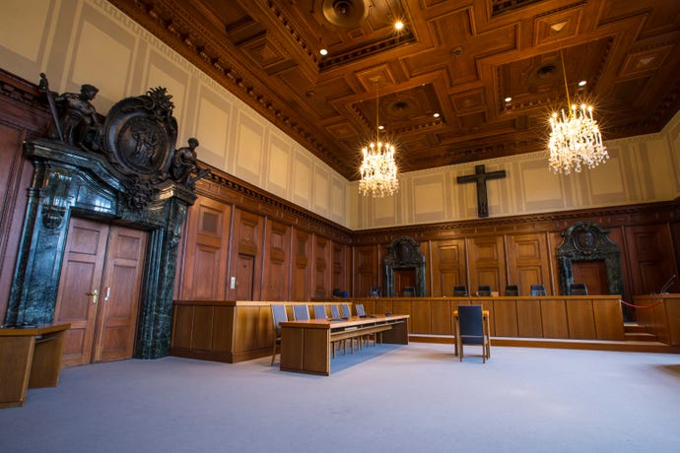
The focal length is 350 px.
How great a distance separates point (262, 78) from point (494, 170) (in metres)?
7.59

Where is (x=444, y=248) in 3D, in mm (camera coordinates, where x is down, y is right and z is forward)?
(711, 3365, 11336)

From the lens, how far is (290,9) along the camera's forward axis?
20.1 ft

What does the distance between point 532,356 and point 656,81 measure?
22.5ft

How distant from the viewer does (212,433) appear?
2543 mm

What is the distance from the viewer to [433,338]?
318 inches

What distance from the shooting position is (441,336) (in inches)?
327

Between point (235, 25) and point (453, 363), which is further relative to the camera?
point (235, 25)

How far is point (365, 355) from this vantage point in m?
6.11

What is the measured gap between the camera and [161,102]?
567 cm

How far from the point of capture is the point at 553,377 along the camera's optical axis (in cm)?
446

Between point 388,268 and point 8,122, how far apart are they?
9834 millimetres

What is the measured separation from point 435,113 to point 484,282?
204 inches

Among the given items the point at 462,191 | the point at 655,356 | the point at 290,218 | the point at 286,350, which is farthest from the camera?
the point at 462,191

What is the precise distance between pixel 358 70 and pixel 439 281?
6813 millimetres

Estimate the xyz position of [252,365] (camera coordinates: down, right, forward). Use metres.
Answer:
(2.05, -1.28, 5.19)

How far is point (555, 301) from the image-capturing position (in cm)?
764

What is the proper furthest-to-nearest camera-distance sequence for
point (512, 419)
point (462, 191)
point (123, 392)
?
1. point (462, 191)
2. point (123, 392)
3. point (512, 419)

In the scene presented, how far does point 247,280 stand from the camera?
25.8 feet

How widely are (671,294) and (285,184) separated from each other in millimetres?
8403

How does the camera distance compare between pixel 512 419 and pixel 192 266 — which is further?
pixel 192 266

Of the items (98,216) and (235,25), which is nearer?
(98,216)

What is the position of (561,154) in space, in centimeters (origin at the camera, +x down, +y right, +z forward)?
(-134, 409, 654)
